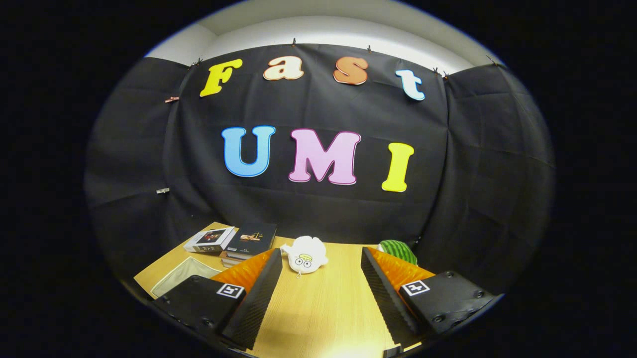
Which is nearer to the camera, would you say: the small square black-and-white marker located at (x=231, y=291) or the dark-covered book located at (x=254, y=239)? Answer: small square black-and-white marker
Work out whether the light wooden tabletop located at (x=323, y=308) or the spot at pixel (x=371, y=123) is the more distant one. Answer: spot at pixel (x=371, y=123)
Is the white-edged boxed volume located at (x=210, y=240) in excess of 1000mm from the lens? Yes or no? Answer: No.
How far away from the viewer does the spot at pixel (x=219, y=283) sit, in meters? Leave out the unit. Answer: 0.064
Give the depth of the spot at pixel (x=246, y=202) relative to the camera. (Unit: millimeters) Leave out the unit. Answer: 882
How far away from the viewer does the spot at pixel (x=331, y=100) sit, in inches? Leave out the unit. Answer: 29.2
